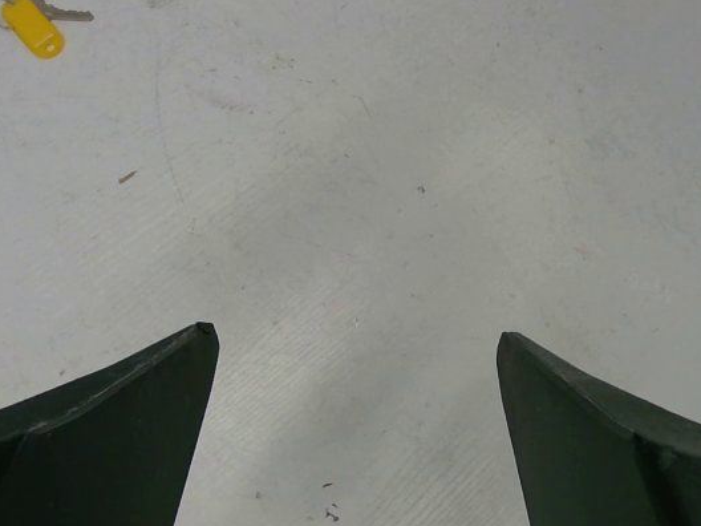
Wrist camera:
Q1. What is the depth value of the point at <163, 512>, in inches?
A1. Depth: 4.6in.

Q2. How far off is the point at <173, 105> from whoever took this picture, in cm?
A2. The camera is 34.5cm from the point at <173, 105>.

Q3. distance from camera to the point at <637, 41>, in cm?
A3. It's roughly 35.8cm from the lens.

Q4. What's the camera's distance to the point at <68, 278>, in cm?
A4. 31.7cm.

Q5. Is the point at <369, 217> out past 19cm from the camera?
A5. yes

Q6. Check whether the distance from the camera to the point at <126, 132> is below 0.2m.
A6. no

